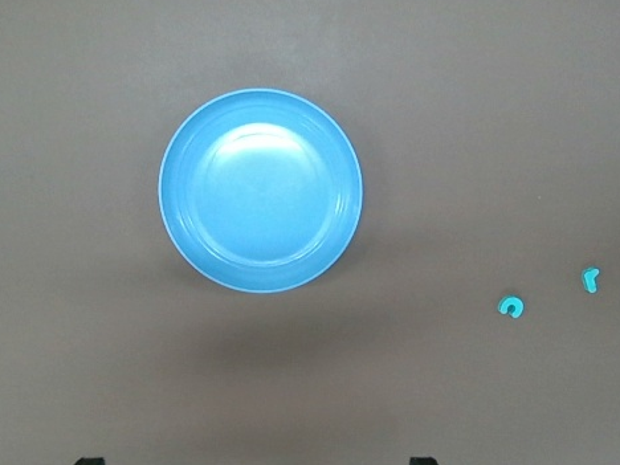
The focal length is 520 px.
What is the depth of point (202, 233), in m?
0.522
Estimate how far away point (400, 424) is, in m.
0.588
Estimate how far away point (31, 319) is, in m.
0.546
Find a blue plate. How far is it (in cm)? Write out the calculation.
Pixel: (262, 190)
Endpoints: (158, 191), (363, 191)
Size in pixels = 363 - 158 = 205 px
Actual size ≈ 19.9 cm
Distance from the camera = focal length * actual size / size in pixels = 520 * 19.9 / 205 = 50.5 cm
